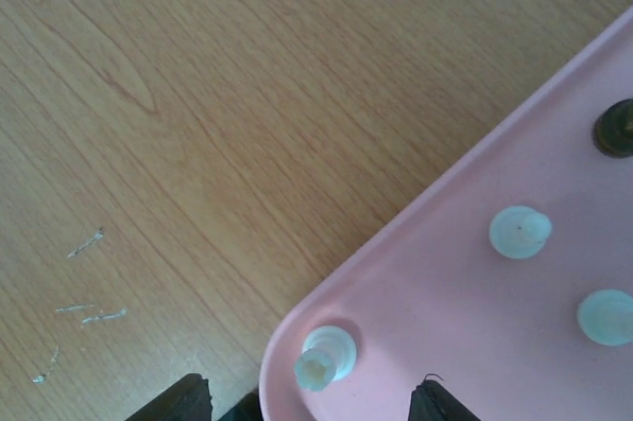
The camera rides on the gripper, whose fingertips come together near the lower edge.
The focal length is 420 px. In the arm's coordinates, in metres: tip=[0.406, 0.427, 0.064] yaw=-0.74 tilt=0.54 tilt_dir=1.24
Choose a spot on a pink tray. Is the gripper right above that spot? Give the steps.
Pink tray: pixel (428, 299)
Spot straight below the gripper: (329, 381)
Offset right in the picture ≈ 0.027 m
Offset up in the picture ≈ 0.021 m
Picture right, in the arm's axes = (cos(yaw), sin(yaw)) = (cos(-0.74), sin(-0.74)) = (0.738, -0.674)
Picture up, in the arm's axes = (-sin(yaw), cos(yaw)) = (0.674, 0.738)
Move = offset right × picture right + offset up × picture up = 0.027 × (0.738, -0.674) + 0.021 × (0.674, 0.738) = (0.034, -0.003) m
New position = tip + move = (0.406, 0.427) + (0.034, -0.003) = (0.440, 0.424) m
Length of the move = √(0.034² + (-0.003)²) = 0.034 m
Lined up (within 0.02 m)? 0.034 ≥ 0.02, so no
